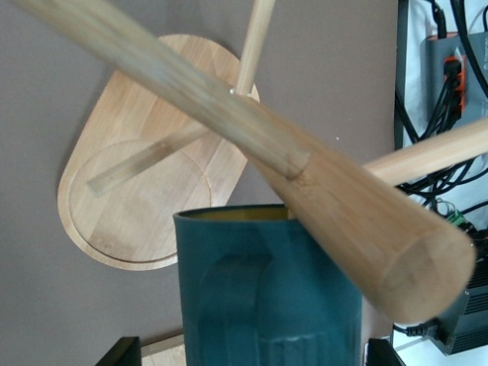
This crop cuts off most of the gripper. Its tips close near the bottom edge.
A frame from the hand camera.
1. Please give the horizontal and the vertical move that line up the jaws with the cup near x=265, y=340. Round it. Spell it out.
right by one centimetre and up by three centimetres
